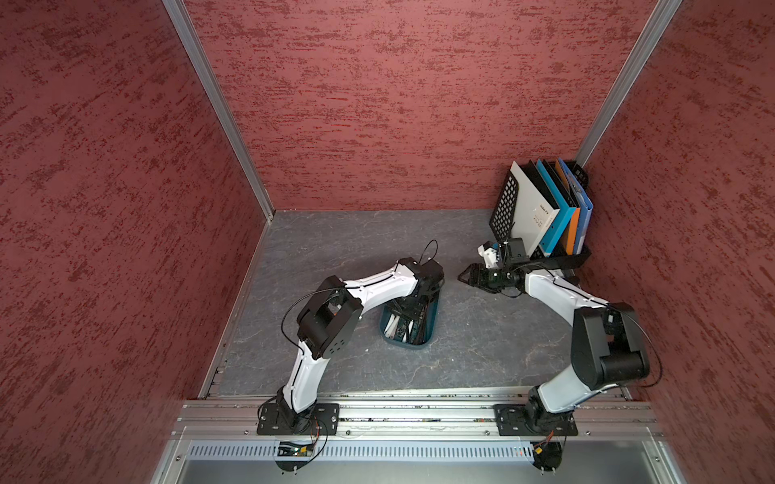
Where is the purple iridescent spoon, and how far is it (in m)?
(430, 296), 0.936 m
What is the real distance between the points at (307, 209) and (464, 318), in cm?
79.1
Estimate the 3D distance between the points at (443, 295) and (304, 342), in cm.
54.3
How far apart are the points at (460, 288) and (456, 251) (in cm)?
15.7
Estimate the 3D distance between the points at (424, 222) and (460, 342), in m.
0.502
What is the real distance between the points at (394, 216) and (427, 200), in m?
0.154
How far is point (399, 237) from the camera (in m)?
1.149
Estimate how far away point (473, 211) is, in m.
1.239
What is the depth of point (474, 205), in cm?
124.0
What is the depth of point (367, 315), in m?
0.936
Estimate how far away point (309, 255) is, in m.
1.093
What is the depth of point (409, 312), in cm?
81.4
